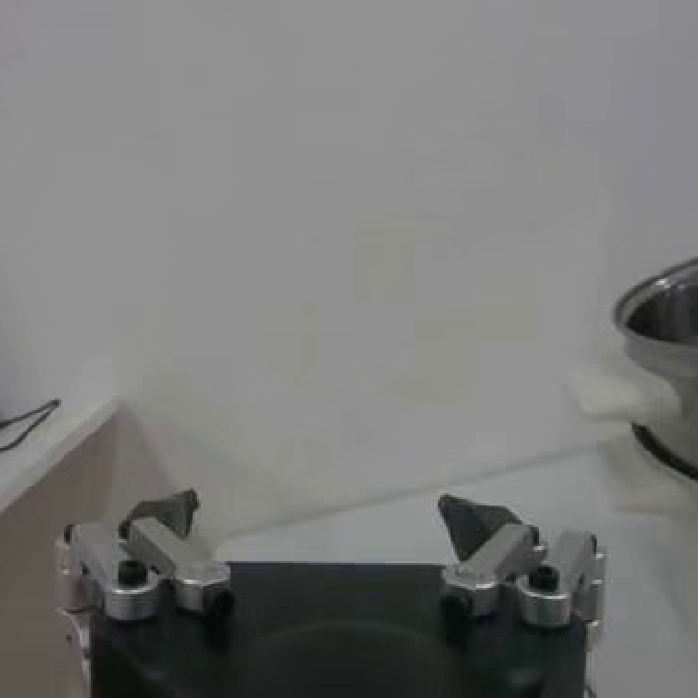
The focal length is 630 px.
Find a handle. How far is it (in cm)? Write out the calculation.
Location: (621, 393)
Opposite edges: (567, 385), (675, 394)
Span in pixels = √((675 − 567)² + (394 − 385)²) = 108 px
Physical span ≈ 5.9 cm
Distance from the camera = focal length × physical span / span in pixels = 630 × 5.9 / 108 = 34.4 cm
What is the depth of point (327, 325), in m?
0.676
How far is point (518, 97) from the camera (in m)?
0.603
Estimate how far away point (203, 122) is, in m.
0.651
